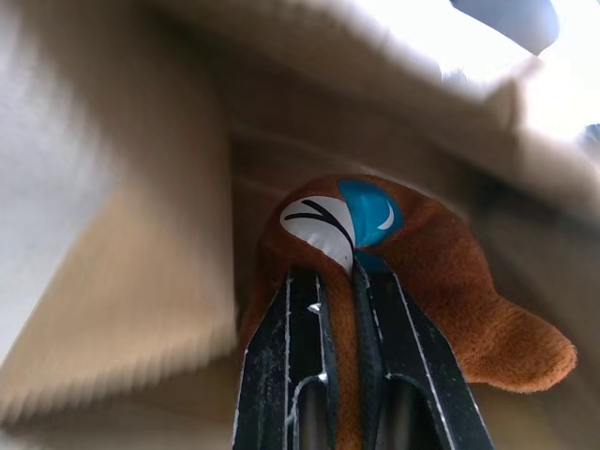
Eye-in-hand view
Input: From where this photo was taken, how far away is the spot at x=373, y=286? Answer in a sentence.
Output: The spot at x=373, y=286 lies at roughly 3.1 in from the camera.
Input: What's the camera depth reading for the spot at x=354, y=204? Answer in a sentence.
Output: Along the camera's viewing axis, the spot at x=354, y=204 is 4.3 in out.
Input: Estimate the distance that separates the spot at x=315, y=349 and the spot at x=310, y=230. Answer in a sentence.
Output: Going straight from the spot at x=315, y=349 to the spot at x=310, y=230 covers 1.4 in.
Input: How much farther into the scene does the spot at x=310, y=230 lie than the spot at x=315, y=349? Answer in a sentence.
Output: Compared with the spot at x=315, y=349, the spot at x=310, y=230 is farther from the lens by 1.2 in.
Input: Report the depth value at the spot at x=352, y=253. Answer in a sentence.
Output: The camera is separated from the spot at x=352, y=253 by 3.7 in.
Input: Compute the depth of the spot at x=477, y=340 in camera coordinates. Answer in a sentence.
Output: The spot at x=477, y=340 appears at a camera distance of 3.6 in.
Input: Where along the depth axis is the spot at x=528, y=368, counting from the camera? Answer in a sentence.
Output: The spot at x=528, y=368 has a depth from the camera of 3.3 in.
